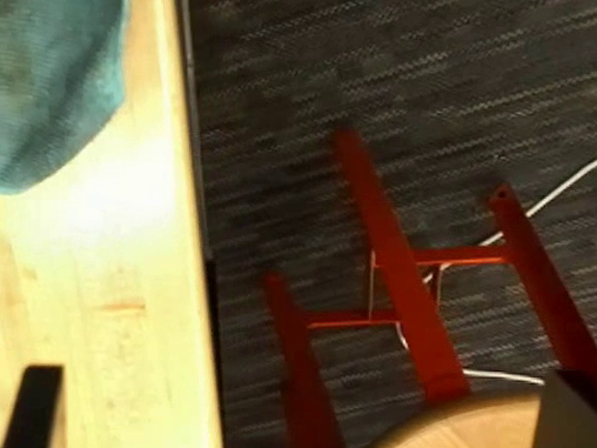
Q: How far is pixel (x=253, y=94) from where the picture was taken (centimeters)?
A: It's about 140.8 cm away.
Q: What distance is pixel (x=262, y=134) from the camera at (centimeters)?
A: Roughly 144.2 cm.
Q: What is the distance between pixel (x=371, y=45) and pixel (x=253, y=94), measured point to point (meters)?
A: Looks like 0.194 m.
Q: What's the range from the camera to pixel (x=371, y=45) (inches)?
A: Roughly 55.1 in from the viewpoint.
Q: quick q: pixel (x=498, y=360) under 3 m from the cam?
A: yep
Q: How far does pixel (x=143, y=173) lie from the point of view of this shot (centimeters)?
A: About 34.4 cm.
